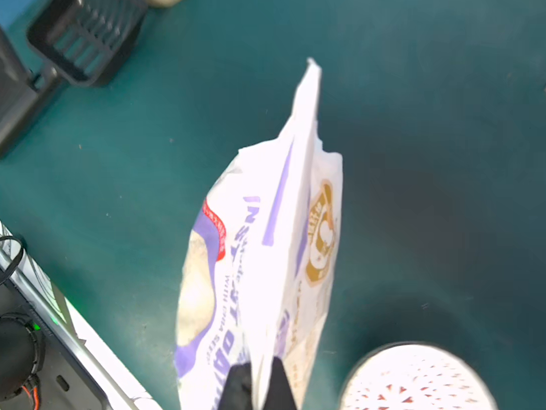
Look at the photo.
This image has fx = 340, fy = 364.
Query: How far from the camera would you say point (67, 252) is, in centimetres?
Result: Around 32.0 cm
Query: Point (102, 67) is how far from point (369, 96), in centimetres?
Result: Around 27.7 cm
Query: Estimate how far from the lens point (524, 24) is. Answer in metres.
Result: Around 0.378 m
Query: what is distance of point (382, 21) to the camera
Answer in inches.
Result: Around 14.7 in
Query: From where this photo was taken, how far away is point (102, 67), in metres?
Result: Around 0.326 m
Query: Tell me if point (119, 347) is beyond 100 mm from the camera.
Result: Yes
